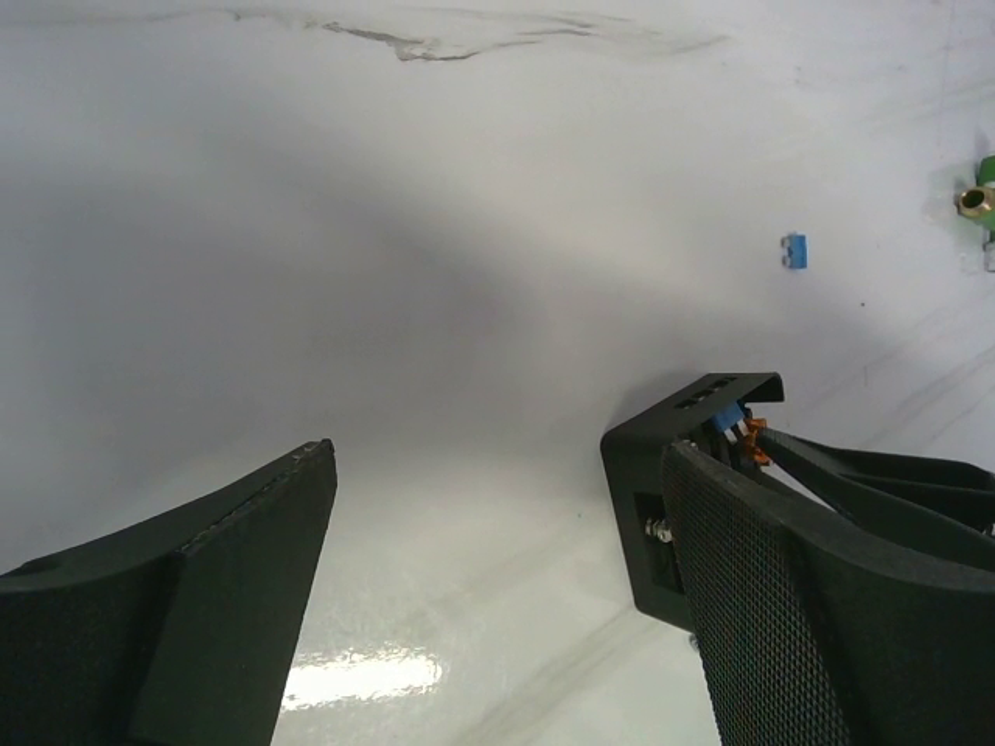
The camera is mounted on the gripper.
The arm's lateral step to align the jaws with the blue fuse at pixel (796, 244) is 17.3 cm to the right.
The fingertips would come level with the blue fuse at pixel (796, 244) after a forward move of 19.0 cm.
